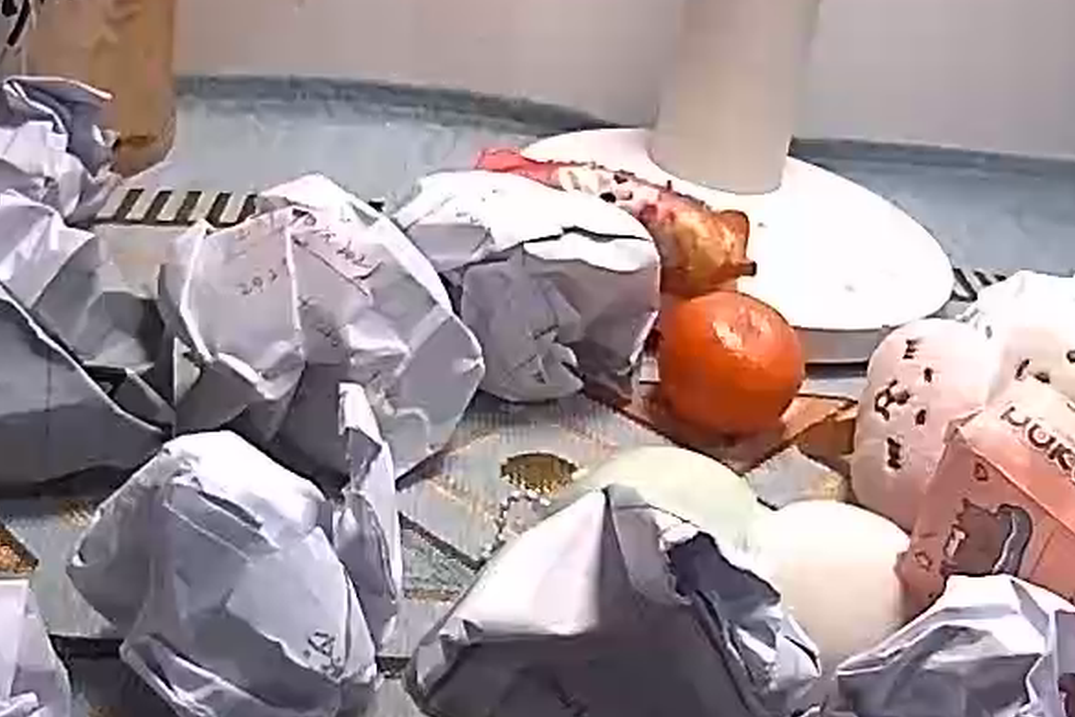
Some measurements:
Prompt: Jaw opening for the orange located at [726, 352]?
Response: about 0.037 m

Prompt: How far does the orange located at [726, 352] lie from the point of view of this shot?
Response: about 0.277 m

